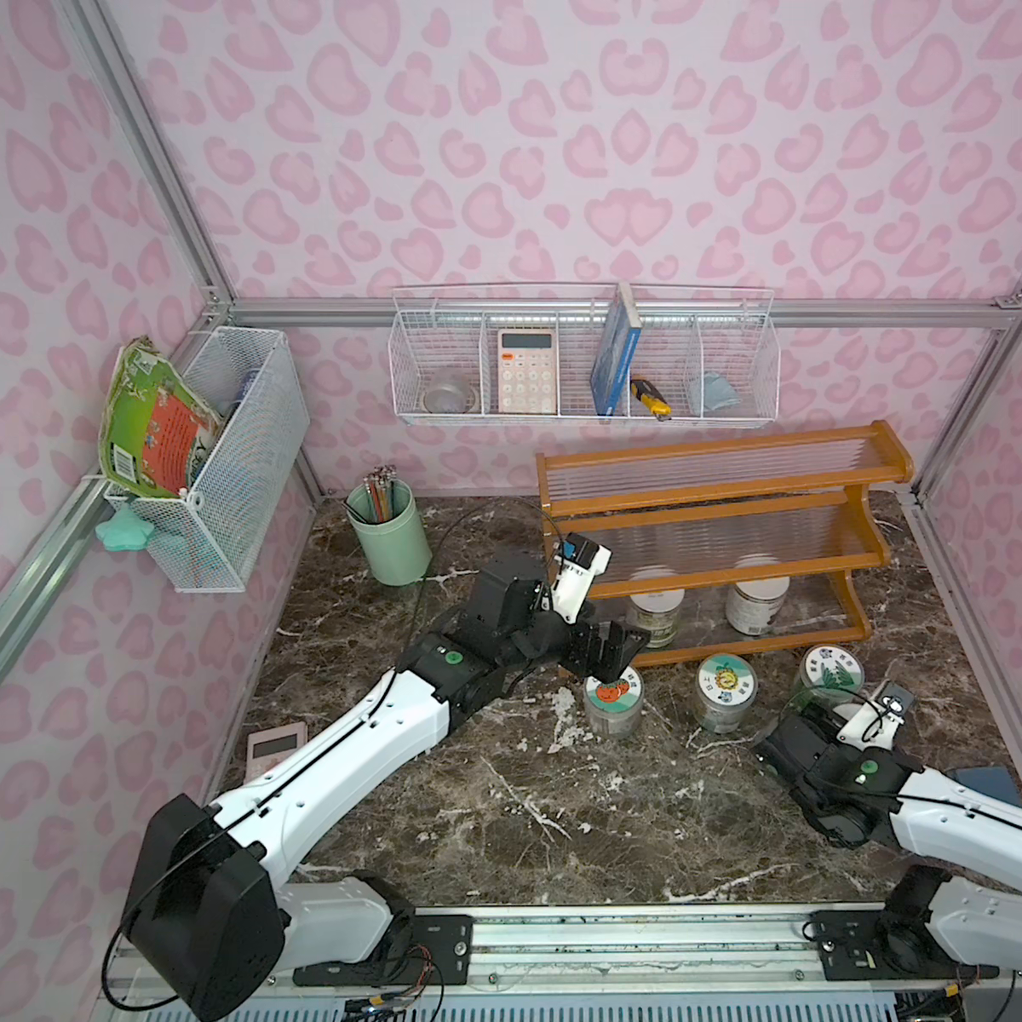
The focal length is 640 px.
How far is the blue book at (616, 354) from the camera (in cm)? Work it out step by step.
Opposite edges: (601, 414), (632, 293)
Real span ≈ 18.1 cm
Span in the image = √((632 - 601)² + (414 - 293)²) = 125 px
Distance = focal length · real span / span in the image = 640 · 18.1 / 125 = 92.7 cm
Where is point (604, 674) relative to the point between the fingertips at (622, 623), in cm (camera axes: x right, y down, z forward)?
-2.4, 4.4, -8.8
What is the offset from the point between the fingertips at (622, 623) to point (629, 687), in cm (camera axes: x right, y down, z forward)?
1.6, 10.0, 10.1
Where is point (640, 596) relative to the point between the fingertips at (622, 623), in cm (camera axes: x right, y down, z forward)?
3.5, -2.0, 15.7
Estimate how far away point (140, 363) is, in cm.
71.5
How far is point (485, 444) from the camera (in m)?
1.187
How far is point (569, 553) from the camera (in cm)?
67.9
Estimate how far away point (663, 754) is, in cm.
90.3
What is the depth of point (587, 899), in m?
0.784
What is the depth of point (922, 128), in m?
0.814
